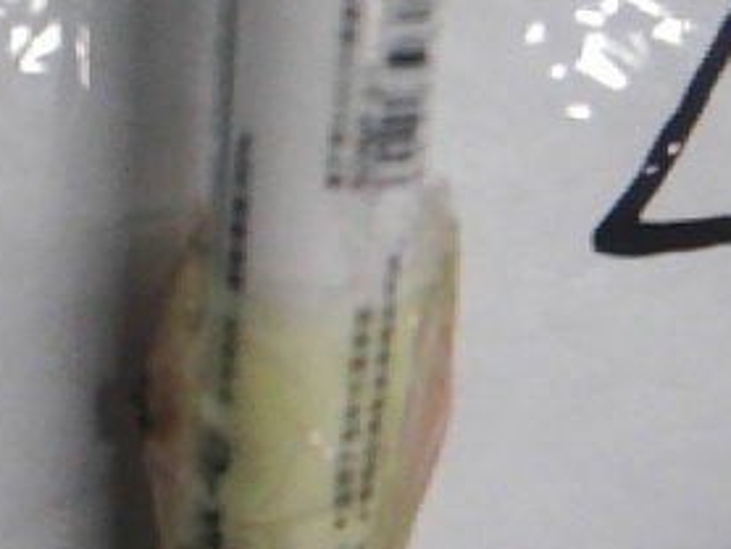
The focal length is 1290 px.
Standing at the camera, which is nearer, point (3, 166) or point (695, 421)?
point (3, 166)

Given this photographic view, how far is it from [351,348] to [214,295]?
1.1 cm

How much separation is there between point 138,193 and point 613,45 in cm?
4.9

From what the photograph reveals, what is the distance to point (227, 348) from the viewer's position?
0.097m

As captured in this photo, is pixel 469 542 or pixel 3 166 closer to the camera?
pixel 3 166

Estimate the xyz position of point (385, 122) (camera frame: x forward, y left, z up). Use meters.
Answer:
(0.093, -0.001, 0.011)

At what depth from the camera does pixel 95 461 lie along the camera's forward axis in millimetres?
122

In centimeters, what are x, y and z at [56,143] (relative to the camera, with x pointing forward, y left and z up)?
(10.9, 2.6, 1.1)

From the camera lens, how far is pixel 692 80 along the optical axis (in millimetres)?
135

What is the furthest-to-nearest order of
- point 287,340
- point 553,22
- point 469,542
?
point 469,542, point 553,22, point 287,340

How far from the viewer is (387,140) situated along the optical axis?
9.3cm

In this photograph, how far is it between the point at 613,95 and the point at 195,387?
5.6 centimetres

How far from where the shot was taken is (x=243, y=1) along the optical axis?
9.1cm

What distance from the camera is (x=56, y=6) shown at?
4.14 inches

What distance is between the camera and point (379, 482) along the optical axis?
0.339 ft

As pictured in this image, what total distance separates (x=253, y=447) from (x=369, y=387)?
10 mm

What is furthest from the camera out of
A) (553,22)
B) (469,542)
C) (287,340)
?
(469,542)

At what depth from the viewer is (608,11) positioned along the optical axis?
0.420ft

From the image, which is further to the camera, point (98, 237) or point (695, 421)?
point (695, 421)

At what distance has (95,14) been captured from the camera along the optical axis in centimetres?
10.7

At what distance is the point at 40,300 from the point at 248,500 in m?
0.029

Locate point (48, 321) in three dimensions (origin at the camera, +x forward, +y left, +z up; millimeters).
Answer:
(115, 29, -4)

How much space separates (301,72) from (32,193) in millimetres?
32
